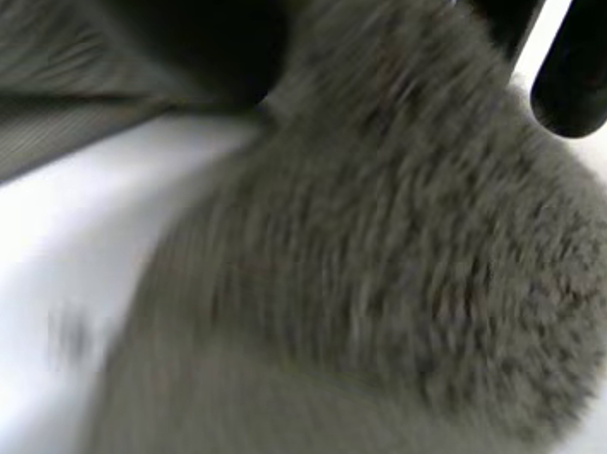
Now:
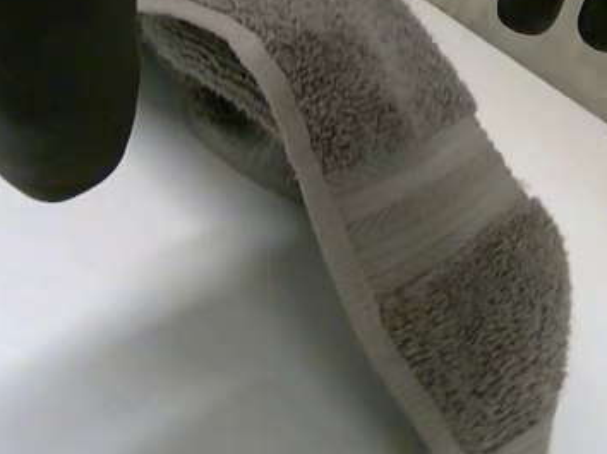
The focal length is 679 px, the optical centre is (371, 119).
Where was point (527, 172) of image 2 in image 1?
out of view
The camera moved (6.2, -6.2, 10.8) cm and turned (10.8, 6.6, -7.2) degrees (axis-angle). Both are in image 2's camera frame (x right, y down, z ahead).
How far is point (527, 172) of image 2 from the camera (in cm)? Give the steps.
Same point in image 1: out of view, so can't triangulate
Depth ≈ 42.6 cm
